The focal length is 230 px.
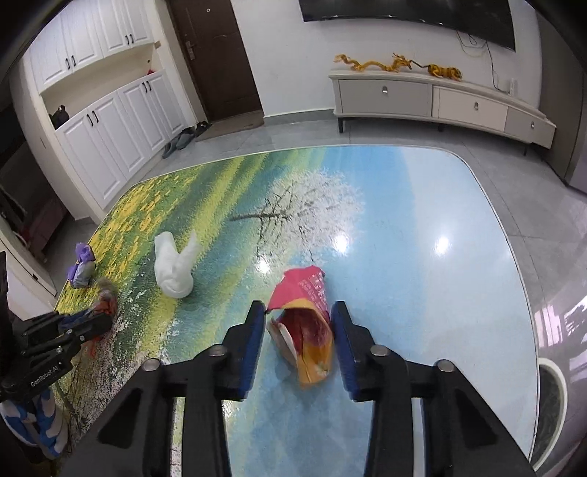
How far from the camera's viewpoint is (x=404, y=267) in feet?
0.46

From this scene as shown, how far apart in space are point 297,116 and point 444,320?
1.83 meters

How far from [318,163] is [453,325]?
0.21 meters

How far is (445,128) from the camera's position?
1.20 metres

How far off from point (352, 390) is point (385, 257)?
103 millimetres

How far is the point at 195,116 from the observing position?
6.804 feet

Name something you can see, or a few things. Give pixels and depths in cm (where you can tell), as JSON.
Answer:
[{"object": "red-and-yellow snack bag", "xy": [306, 322], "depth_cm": 11.2}, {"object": "wrapper", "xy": [104, 299]}]

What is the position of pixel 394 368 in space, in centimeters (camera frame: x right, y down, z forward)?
(3.3, 4.1, 6.5)

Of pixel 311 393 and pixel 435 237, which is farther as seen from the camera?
pixel 435 237

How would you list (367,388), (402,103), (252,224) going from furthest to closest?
(402,103)
(252,224)
(367,388)

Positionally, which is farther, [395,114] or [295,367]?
[395,114]

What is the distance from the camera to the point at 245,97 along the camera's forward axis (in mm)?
1997

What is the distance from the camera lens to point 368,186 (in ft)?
0.65

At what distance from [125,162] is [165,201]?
76.54 inches

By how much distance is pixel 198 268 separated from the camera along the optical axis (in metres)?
0.18

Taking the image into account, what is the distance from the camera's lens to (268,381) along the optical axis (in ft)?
0.37

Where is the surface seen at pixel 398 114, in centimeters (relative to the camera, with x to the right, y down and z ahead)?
(62.6, -84.5, 112.6)

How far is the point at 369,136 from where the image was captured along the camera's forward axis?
123.8 cm
